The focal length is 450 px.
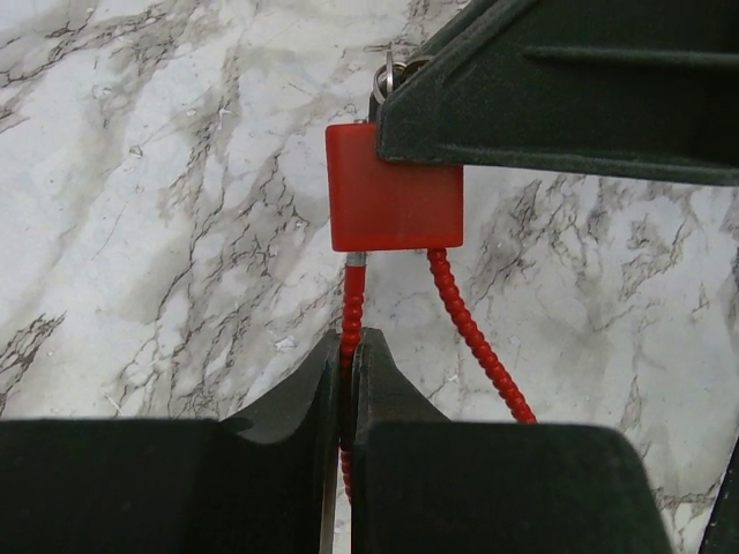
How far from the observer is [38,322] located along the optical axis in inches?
9.08

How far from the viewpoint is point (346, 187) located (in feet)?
0.357

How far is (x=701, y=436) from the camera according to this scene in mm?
293

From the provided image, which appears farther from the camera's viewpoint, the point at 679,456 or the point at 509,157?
the point at 679,456

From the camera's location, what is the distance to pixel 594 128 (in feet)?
0.323

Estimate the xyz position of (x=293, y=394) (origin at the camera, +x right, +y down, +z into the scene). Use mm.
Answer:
(-16, 22, 90)

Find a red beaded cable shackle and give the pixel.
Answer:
[352,312]

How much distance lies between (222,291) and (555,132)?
203mm

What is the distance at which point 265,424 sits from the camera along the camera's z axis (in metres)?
0.074

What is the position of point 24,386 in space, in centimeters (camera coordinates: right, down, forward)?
(-17.3, 5.1, 22.2)

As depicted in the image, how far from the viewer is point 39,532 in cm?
2.9

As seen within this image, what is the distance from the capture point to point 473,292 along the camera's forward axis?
11.28 inches

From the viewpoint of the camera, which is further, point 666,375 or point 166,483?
point 666,375

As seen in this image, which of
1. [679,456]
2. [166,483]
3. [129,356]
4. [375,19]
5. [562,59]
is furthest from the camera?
[375,19]

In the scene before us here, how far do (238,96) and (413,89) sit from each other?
0.752 ft

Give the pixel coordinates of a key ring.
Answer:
[390,75]

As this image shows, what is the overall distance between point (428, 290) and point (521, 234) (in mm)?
79

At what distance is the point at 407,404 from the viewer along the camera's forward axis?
8.5 centimetres

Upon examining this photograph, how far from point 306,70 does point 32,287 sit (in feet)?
0.687
